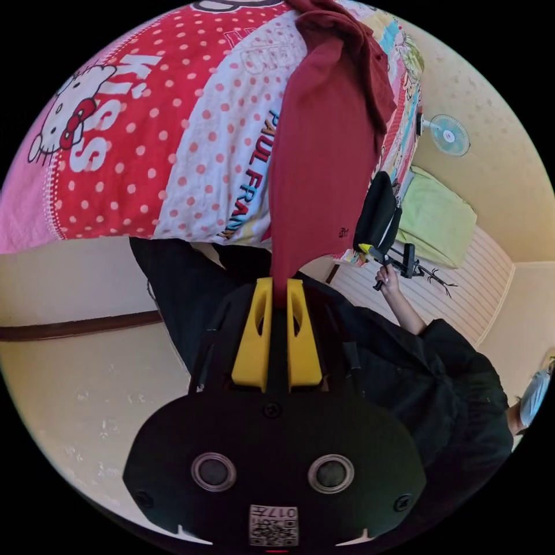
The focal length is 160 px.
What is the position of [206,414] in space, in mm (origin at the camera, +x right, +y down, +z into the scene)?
(-26, 46, 43)

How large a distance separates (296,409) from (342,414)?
0.055 ft

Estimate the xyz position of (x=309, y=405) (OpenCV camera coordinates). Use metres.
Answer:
(0.010, 0.043, 0.048)

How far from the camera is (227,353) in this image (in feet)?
0.23

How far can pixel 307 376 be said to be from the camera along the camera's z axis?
63 mm

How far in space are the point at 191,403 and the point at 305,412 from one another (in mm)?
42

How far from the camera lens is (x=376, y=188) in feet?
1.74

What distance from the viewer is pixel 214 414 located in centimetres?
4.3

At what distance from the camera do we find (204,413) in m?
0.04

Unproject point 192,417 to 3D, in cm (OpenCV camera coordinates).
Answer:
(-3.1, 4.7, 4.1)

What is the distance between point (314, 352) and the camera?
0.238 ft

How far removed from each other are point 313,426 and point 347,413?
0.043 feet

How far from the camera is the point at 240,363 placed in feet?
0.22

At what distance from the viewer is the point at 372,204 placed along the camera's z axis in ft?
1.84
